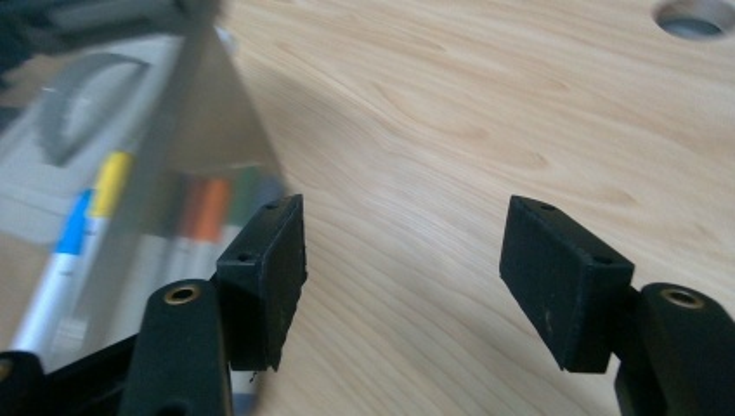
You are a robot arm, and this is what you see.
whats closer to the camera point (647, 25) or point (595, 195)
Reply in plain English.

The nearer one is point (595, 195).

What's the distance to point (354, 378) from the camera position? Reply in plain English.

The depth is 7.4 inches.

Along the viewing direction, how far away is point (44, 195)? Reply in plain English.

Somewhere near 11.5 inches.

Check whether the distance from the camera to point (477, 236) is below 4.1 inches.

no

Range to point (591, 136)? Reply in plain English.

About 9.1 inches from the camera.

Please give distance of point (591, 136) from point (354, 378). Reply in plain English.

Roughly 7.8 inches in a straight line.

